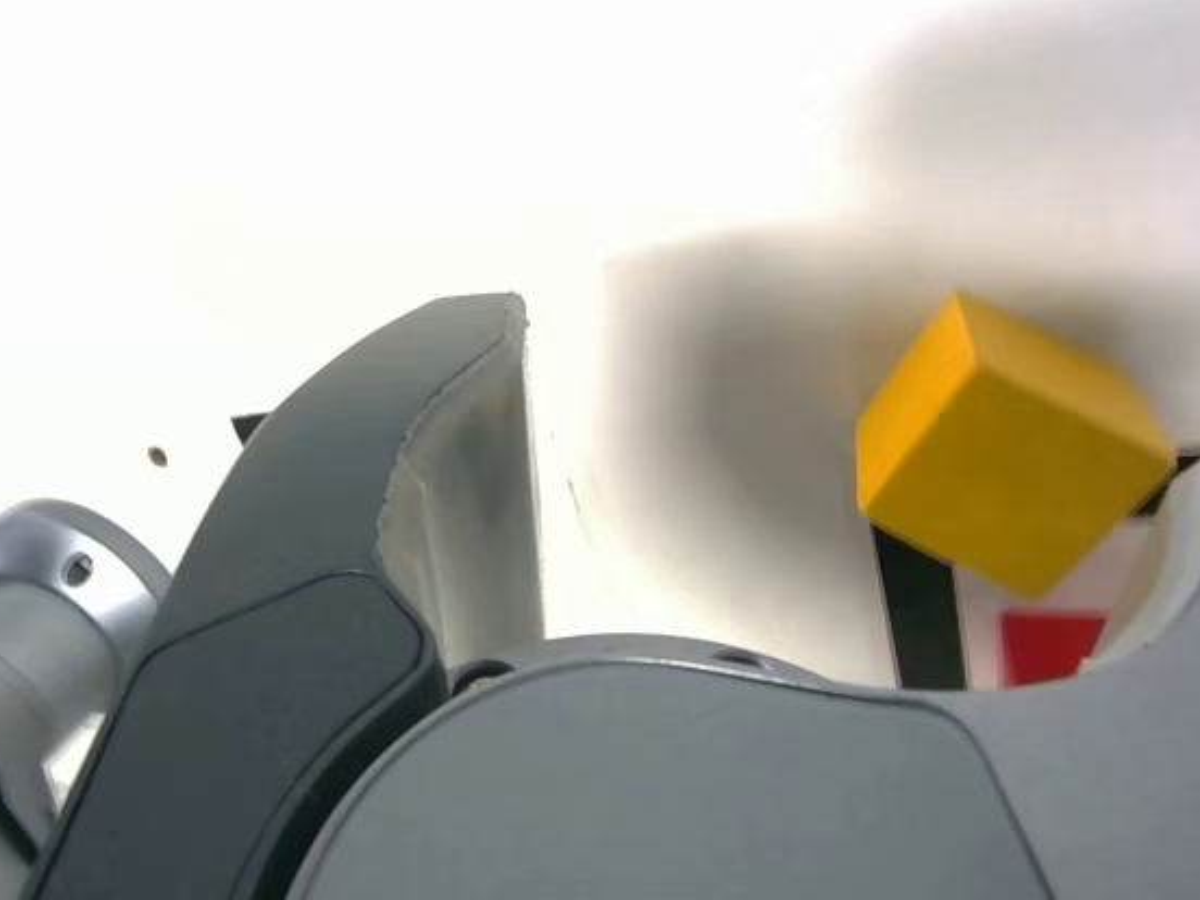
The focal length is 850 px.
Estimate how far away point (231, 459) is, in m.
0.291
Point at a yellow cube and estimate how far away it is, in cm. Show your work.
Location: (1007, 444)
Endpoints: (894, 371), (1108, 532)
Apparent span = √((1108 − 894)² + (532 − 371)²) = 268 px
Actual span ≈ 5.3 cm
Distance from the camera = focal length × actual span ÷ apparent span = 850 × 5.3 ÷ 268 = 16.8 cm
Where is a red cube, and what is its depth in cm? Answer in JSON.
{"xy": [1051, 646], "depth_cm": 21.7}
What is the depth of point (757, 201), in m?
0.194
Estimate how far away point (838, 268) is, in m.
0.195
